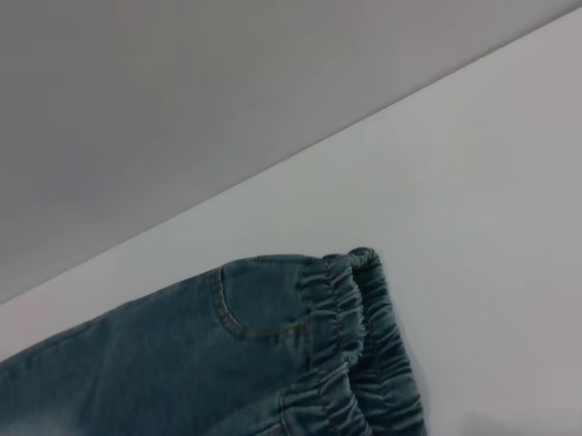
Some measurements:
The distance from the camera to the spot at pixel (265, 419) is 13 in.
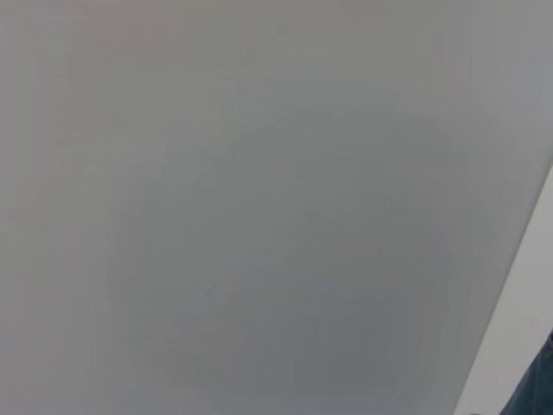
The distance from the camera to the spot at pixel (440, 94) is 14 in.
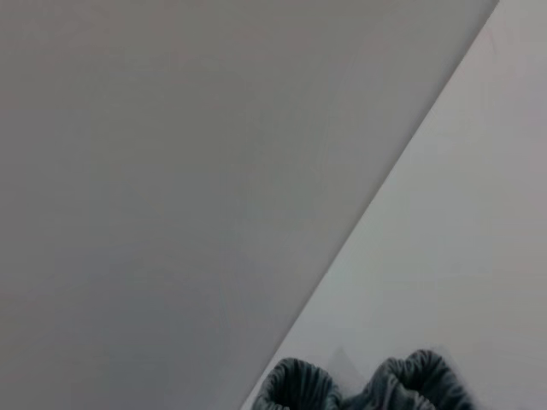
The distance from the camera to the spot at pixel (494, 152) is 11 in.
